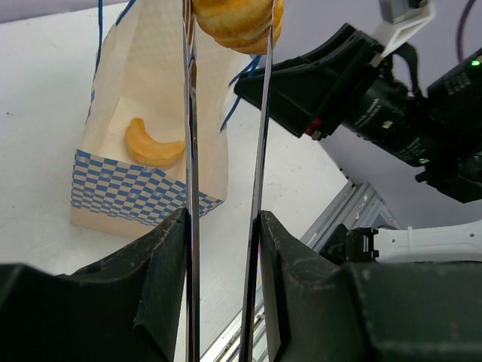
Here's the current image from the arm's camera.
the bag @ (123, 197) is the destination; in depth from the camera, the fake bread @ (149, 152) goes closer
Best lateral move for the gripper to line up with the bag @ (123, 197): left.
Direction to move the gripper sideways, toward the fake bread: left.
